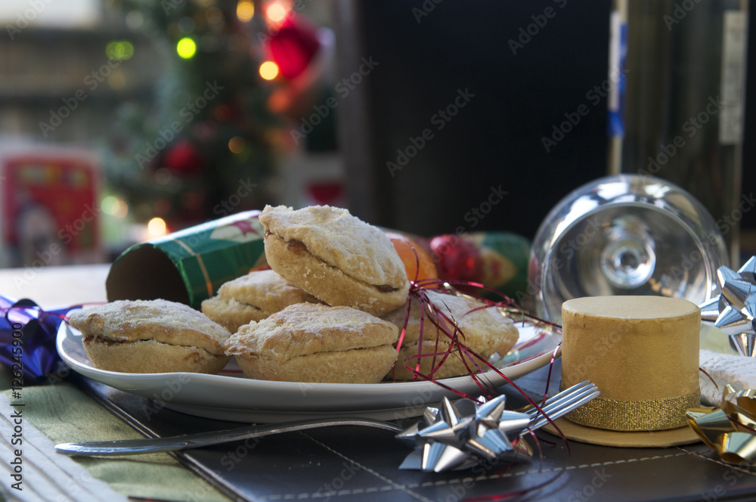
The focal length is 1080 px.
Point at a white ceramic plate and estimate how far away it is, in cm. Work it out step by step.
Location: (302, 395)
Opposite edges: (72, 368), (548, 361)
Size in the image = √((548 − 72)² + (368 − 361)²) = 476 px
True size ≈ 17.8 cm
Distance = focal length × true size / size in the image = 1080 × 17.8 / 476 = 40.4 cm
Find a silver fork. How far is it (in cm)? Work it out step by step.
Location: (263, 430)
Opposite edges: (55, 449), (599, 392)
Size in the image = √((599 − 55)² + (449 − 392)²) = 547 px
True size ≈ 19.7 cm
Distance = focal length × true size / size in the image = 1080 × 19.7 / 547 = 38.9 cm
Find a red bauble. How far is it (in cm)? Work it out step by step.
Location: (293, 47)
Opposite edges: (287, 78), (300, 20)
Size in the image = √((300 − 287)² + (78 − 20)²) = 59 px
True size ≈ 8.3 cm
Distance = focal length × true size / size in the image = 1080 × 8.3 / 59 = 151.9 cm
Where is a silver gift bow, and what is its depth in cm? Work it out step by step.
Location: (466, 436)
Opposite edges: (398, 438), (528, 424)
Size in the image = √((528 − 398)² + (438 − 424)²) = 131 px
True size ≈ 4.4 cm
Distance = focal length × true size / size in the image = 1080 × 4.4 / 131 = 36.3 cm
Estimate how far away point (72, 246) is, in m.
1.561
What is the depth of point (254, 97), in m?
1.558
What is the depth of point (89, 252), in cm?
152.9
